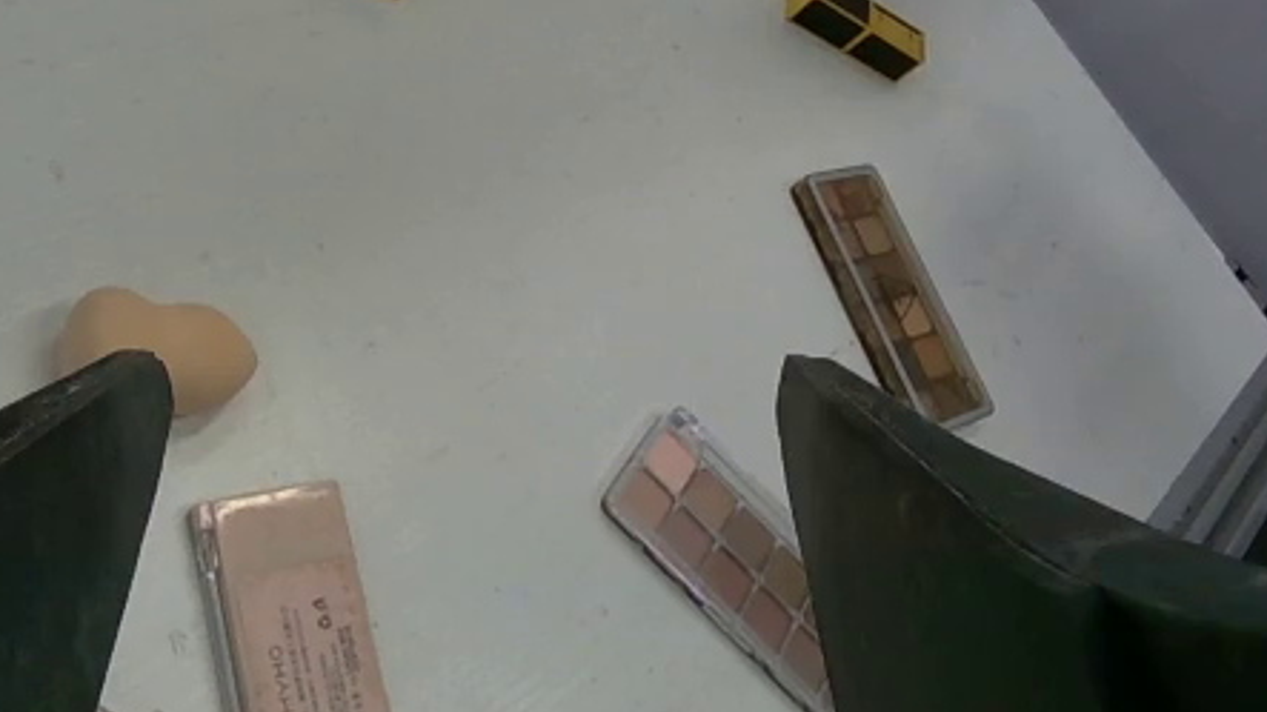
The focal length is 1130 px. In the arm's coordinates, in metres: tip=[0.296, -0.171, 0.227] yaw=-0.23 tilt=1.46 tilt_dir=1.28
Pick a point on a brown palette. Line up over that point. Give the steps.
Brown palette: at (919, 364)
Spot straight below the gripper: (137, 668)
Gap right in the image ≈ 0.318 m
Gap up in the image ≈ 0.162 m
Image right, in the arm's axes = (cos(yaw), sin(yaw)) = (cos(-0.23), sin(-0.23)) = (0.974, -0.228)
Image up, in the arm's axes = (-sin(yaw), cos(yaw)) = (0.228, 0.974)
Move = gap right * image right + gap up * image up = 0.318 * (0.974, -0.228) + 0.162 * (0.228, 0.974) = (0.347, 0.085) m
New position = tip + move = (0.296, -0.171) + (0.347, 0.085) = (0.643, -0.086) m
Length of the move = sqrt(0.347^2 + 0.085^2) = 0.357 m
Already lined up (within 0.02 m)? 0.357 >= 0.02, so no
